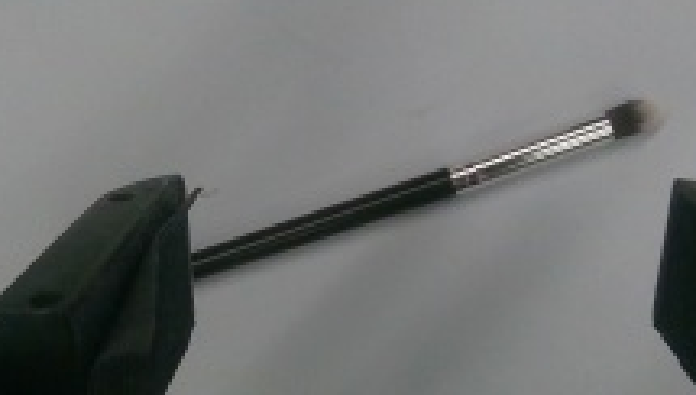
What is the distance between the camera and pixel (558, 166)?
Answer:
Looks like 175 mm.
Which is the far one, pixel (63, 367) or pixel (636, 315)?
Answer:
Pixel (636, 315) is further away.
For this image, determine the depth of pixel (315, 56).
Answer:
The depth is 188 mm.
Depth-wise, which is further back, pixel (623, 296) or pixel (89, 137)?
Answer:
Pixel (89, 137) is the farther one.
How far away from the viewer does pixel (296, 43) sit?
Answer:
Close to 189 mm.
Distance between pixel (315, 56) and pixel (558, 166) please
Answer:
approx 69 mm
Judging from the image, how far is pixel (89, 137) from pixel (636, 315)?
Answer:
About 152 mm.
